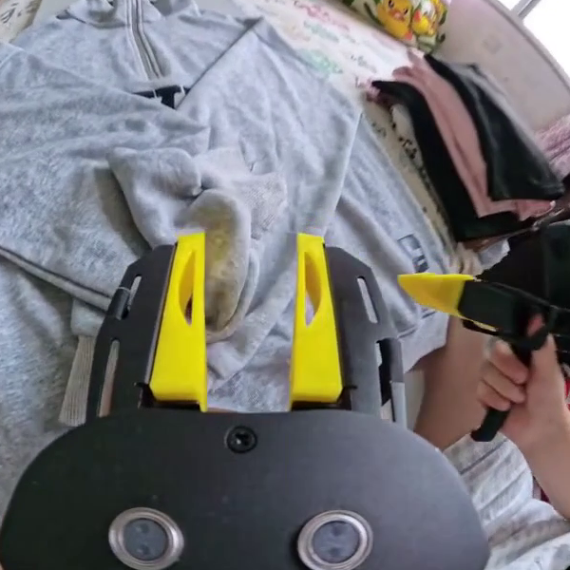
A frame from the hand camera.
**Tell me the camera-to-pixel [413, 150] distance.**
Pixel [413, 150] has a depth from the camera of 53 cm.

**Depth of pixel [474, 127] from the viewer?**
The distance from the camera to pixel [474, 127] is 43 cm.

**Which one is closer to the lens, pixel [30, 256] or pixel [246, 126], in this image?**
Between pixel [30, 256] and pixel [246, 126], the one that comes first in depth is pixel [30, 256].

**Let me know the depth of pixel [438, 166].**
From where the picture was taken, pixel [438, 166] is about 51 cm away.

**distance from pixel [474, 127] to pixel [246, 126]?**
Measured point to point, pixel [474, 127] and pixel [246, 126] are 49 cm apart.

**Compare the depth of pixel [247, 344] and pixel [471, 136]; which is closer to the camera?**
Pixel [247, 344] and pixel [471, 136] differ in depth, and the closer of them is pixel [247, 344].

